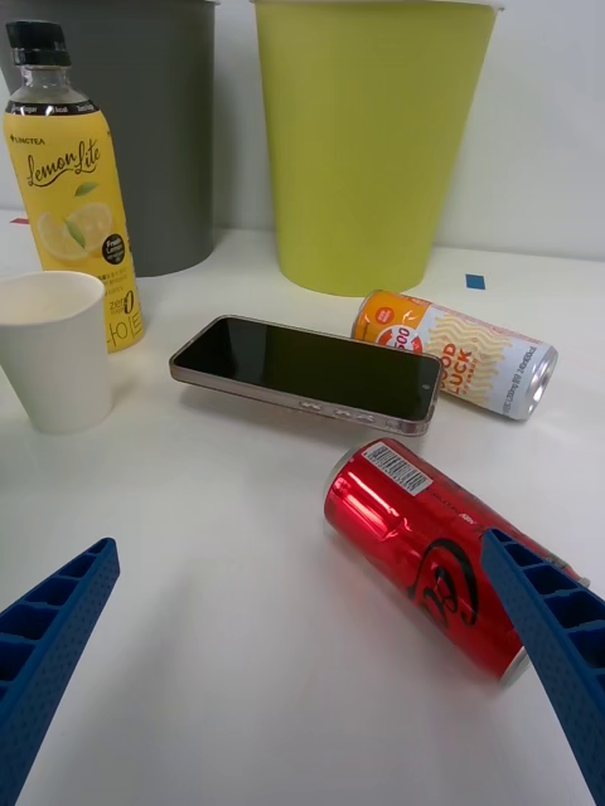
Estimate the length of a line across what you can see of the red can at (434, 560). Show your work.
Physical size ≈ 5.0 cm
Edge pixels: (408, 596), (479, 500)
Size in the image = sqrt((479 - 408)^2 + (596 - 500)^2) = 119 px
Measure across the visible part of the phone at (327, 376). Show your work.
Physical size ≈ 16.0 cm
Edge pixels: (185, 346), (435, 399)
Size in the image = sqrt((435 - 185)^2 + (399 - 346)^2) = 256 px
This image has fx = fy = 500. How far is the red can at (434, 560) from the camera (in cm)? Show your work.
Depth = focal length * physical size / size in the image = 500 * 5.0 / 119 = 21.0 cm
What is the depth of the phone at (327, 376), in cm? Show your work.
Depth = focal length * physical size / size in the image = 500 * 16.0 / 256 = 31.2 cm
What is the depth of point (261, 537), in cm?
25.0
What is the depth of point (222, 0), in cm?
50.2
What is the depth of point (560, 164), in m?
0.53
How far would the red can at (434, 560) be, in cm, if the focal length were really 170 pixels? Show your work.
Depth = focal length * physical size / size in the image = 170 * 5.0 / 119 = 7.1 cm
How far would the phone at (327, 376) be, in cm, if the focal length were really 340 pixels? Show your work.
Depth = focal length * physical size / size in the image = 340 * 16.0 / 256 = 21.2 cm
